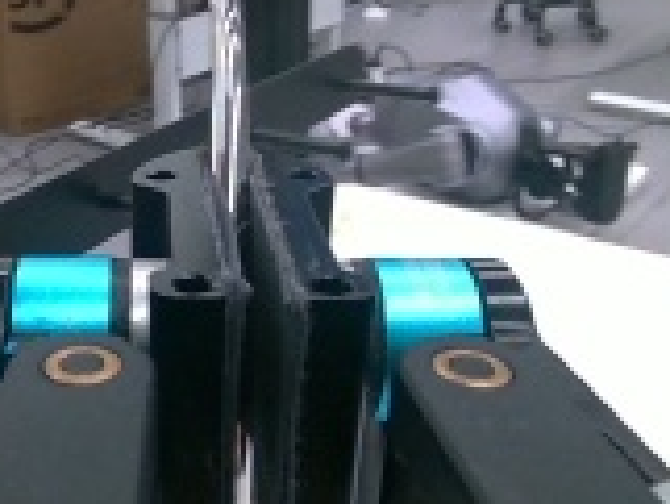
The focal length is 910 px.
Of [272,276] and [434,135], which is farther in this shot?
[434,135]

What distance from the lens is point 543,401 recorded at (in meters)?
0.075

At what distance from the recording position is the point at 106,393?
0.226 ft

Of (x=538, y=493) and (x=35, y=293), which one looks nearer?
(x=538, y=493)

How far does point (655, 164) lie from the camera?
96.85 inches

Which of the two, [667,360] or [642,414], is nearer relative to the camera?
[642,414]

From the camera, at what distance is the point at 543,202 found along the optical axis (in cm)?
210.1

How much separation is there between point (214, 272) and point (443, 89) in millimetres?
2051

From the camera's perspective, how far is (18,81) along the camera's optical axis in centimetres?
243.3

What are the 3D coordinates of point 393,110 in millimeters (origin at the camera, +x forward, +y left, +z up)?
(2135, -123, 326)

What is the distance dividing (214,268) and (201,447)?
0.017 metres

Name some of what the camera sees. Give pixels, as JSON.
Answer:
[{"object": "thin metal key ring", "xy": [226, 97]}]

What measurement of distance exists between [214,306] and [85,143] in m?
2.502

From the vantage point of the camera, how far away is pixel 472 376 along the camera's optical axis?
78mm

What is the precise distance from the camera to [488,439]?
6.9 centimetres

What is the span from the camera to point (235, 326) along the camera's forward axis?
0.086 m

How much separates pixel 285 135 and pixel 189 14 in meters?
2.028

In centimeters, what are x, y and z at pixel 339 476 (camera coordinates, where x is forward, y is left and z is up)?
(9.0, 0.0, -2.2)
